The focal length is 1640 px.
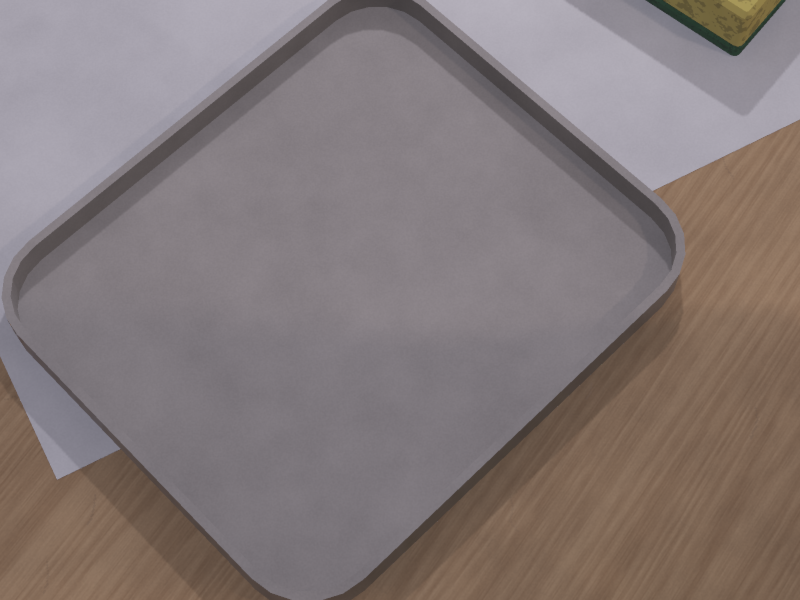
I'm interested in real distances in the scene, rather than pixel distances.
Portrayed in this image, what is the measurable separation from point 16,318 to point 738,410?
26.6 centimetres

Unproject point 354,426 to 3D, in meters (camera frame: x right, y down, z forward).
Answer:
(-0.016, 0.046, 0.594)

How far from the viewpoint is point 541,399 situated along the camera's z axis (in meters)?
0.59

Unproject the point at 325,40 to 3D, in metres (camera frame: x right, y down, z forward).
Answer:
(-0.030, -0.105, 0.663)

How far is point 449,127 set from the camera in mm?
646

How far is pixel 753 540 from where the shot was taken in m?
0.58

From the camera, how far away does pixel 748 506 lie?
584mm

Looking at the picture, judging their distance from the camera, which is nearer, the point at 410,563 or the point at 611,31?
the point at 410,563

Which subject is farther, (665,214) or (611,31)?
(611,31)

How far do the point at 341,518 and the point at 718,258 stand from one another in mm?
175

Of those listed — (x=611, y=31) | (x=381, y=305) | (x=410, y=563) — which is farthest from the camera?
(x=611, y=31)

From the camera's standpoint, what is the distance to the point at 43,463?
593 millimetres

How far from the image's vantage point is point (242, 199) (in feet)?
2.08

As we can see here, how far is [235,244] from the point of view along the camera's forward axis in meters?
0.62

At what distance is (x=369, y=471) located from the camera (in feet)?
1.93

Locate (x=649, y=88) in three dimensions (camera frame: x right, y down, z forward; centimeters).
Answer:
(10.0, -8.4, 65.6)

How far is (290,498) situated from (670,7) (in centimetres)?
25.4

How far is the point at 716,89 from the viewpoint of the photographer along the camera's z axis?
65.6 centimetres

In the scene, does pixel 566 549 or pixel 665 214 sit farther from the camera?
pixel 665 214

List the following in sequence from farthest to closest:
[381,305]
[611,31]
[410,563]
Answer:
[611,31]
[381,305]
[410,563]

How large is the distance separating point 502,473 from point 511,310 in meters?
0.06

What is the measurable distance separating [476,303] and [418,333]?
0.03 meters
